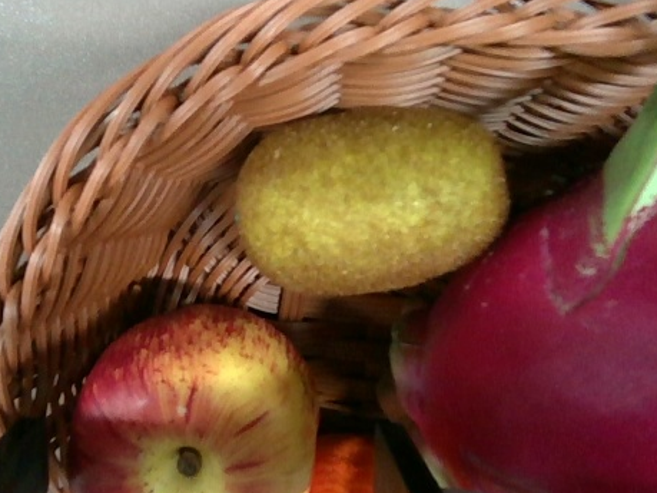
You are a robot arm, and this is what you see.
Figure out the distance from the fingertips to the brown woven basket at 128,168. No need to be exact.
9 centimeters
How far are the fingers' ends from the small red-and-yellow apple at 188,437? No need to be exact.
3 centimeters
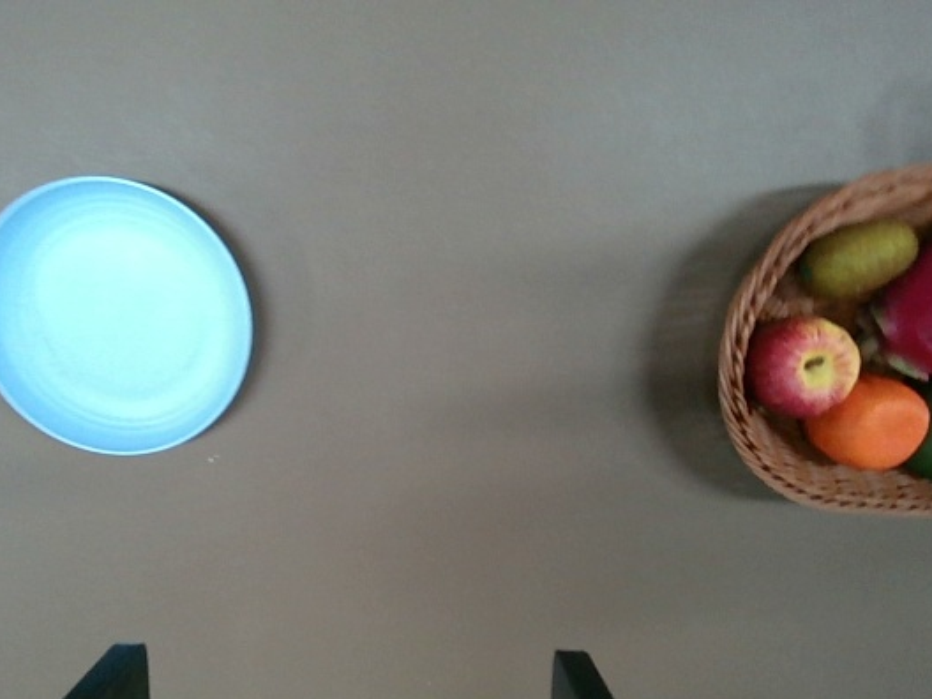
Figure out the distance from the fingertips to the blue plate at 110,313. No need to be exact.
42 centimeters
How far are the fingers' ends from the apple at 804,368? No need to be exact.
43 centimeters
